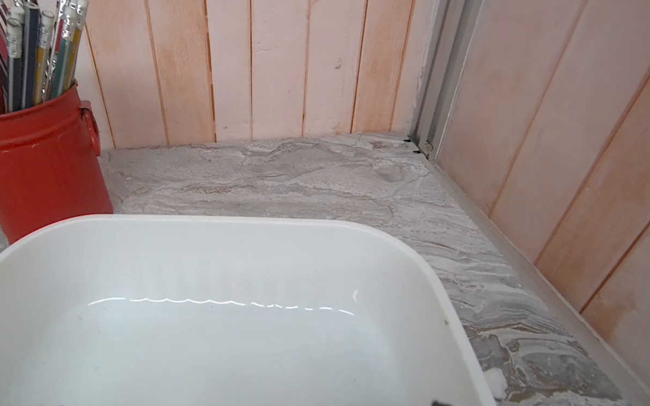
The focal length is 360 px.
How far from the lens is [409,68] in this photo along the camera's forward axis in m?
0.480

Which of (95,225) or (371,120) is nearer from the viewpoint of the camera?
(95,225)

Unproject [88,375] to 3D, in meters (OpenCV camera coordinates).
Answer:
(-0.141, 0.097, 0.191)

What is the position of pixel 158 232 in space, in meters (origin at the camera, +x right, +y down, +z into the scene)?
(-0.106, 0.017, 0.214)

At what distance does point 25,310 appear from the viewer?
18.1 centimetres

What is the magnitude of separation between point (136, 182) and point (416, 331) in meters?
0.306

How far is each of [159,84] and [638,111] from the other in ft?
1.387

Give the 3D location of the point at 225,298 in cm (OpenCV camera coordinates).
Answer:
(-7.0, 6.1, 23.9)

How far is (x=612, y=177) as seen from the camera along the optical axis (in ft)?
0.976

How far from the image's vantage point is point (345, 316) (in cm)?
24.1

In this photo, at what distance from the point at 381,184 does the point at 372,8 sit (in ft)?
0.627

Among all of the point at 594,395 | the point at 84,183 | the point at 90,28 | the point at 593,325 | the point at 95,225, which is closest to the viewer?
the point at 95,225

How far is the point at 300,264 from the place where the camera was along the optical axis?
0.229m

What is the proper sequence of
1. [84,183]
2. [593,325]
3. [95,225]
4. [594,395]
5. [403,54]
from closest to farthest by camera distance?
[95,225] < [594,395] < [84,183] < [593,325] < [403,54]

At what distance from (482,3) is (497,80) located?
8.3cm

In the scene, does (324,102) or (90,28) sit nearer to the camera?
(90,28)

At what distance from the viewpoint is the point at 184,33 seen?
39.4 cm

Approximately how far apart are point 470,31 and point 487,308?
0.294 meters

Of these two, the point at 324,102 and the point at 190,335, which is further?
the point at 324,102

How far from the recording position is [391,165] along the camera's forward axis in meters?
0.425

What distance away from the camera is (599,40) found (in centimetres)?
30.6

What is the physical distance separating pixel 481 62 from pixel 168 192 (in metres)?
0.349

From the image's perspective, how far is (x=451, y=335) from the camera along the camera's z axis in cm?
16.9
